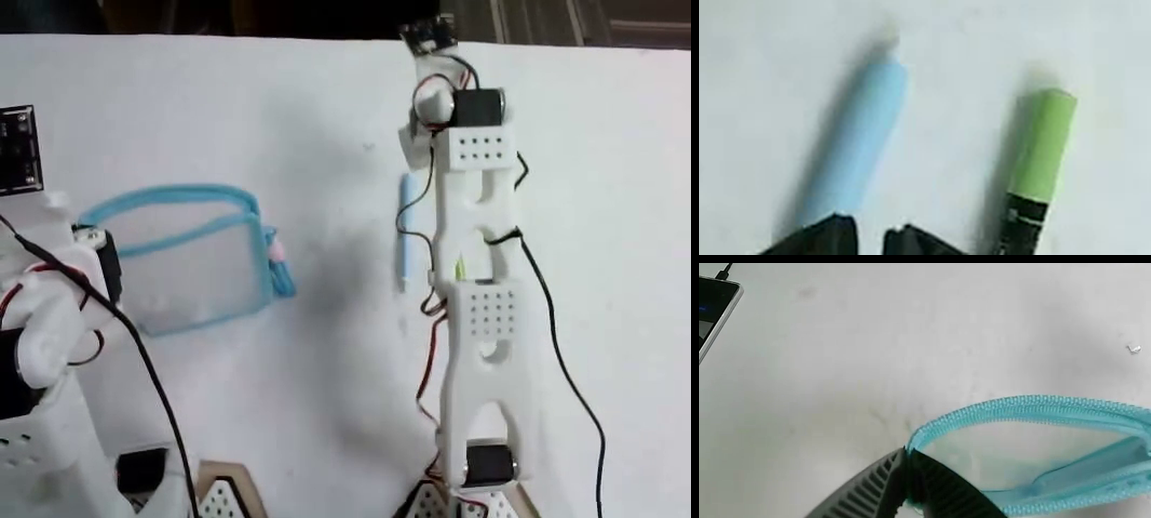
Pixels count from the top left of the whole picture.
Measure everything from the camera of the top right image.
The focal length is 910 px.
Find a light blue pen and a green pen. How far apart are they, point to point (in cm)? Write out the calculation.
Light blue pen: pixel (856, 139), depth ≈ 20.6 cm
Green pen: pixel (1037, 159), depth ≈ 20.4 cm
Gap in the image plane ≈ 4.1 cm
Depth gap = 20.6 − 20.4 = 0.2 cm
Distance = √(gap in the image plane² + depth gap²) = √(4.1² + 0.2²) = 4.1 cm
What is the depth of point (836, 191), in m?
0.207
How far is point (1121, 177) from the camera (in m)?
0.214
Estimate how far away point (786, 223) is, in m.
0.212
